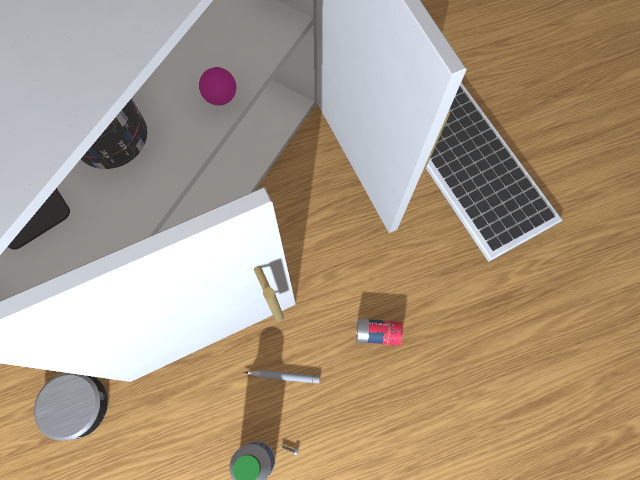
[request] need distance the pen at (286, 376) to the keyboard at (487, 181)
A: 20.8cm
B: 5.2cm
C: 10.4cm
D: 41.7cm
[reply] D
[request] What is the depth value of the keyboard at (487, 181)?
A: 142.4cm
B: 255.6cm
C: 79.3cm
[reply] C
[request] Tell me how far into the scene the can at (70, 406) sits, measured from the camera.
A: 67.1cm
B: 264.0cm
C: 523.7cm
D: 133.1cm
[reply] A
[request] what is distance of the pen at (286, 376) to the camera
A: 120.9cm
B: 70.7cm
[reply] B
[request] which of the point at (25, 343) and the battery at (379, 332) does the camera see from farther away
A: the point at (25, 343)
B: the battery at (379, 332)
[reply] B
